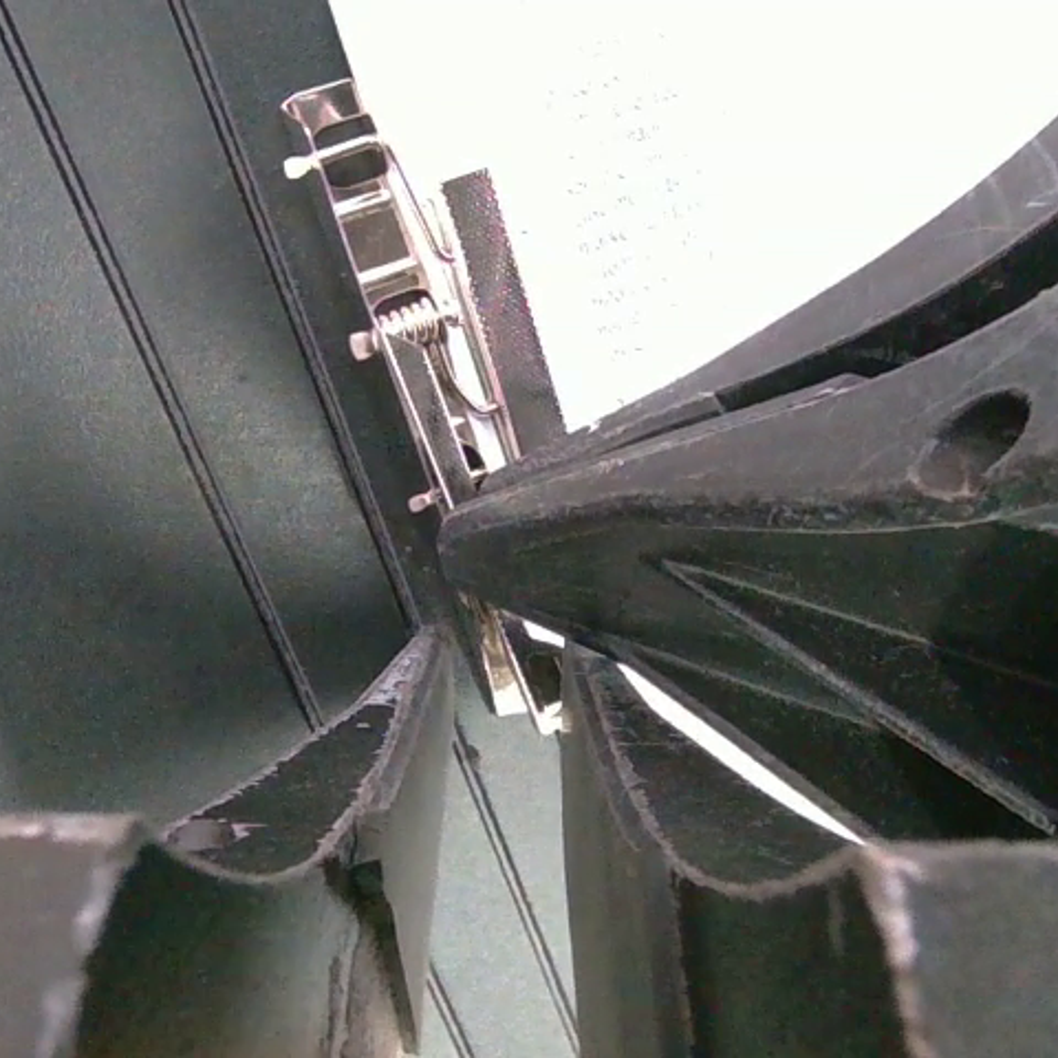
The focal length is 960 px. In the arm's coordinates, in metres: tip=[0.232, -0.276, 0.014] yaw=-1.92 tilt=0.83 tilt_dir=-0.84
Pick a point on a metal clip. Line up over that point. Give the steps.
Metal clip: pixel (426, 340)
Spot straight below the gripper: (490, 643)
Gap right in the image ≈ -0.013 m
Gap up in the image ≈ 0.046 m
Image right, in the arm's axes = (cos(yaw), sin(yaw)) = (cos(-1.92), sin(-1.92)) = (-0.342, -0.940)
Image up, in the arm's axes = (-sin(yaw), cos(yaw)) = (0.940, -0.342)
Move = gap right × image right + gap up × image up = -0.013 × (-0.342, -0.940) + 0.046 × (0.940, -0.342) = (0.048, -0.004) m
Target = tip + move = (0.232, -0.276) + (0.048, -0.004) = (0.280, -0.280) m
Length of the move = √(0.048² + (-0.004)²) = 0.048 m
Already lined up (within 0.02 m)? 0.048 ≥ 0.02, so no
